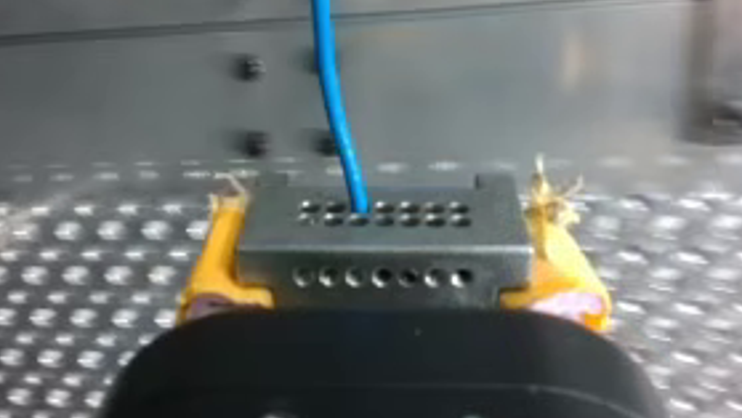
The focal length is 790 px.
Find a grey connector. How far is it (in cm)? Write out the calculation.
Position in the image: (378, 238)
Opposite edges: (240, 242), (530, 239)
Apparent span = sqrt((530 - 240)^2 + (242 - 239)^2) = 290 px
Real span: about 4.3 cm
Depth = focal length * real span / apparent span = 790 * 4.3 / 290 = 11.7 cm
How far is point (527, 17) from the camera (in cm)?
27.6
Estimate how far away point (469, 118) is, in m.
0.291
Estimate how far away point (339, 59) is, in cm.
29.5
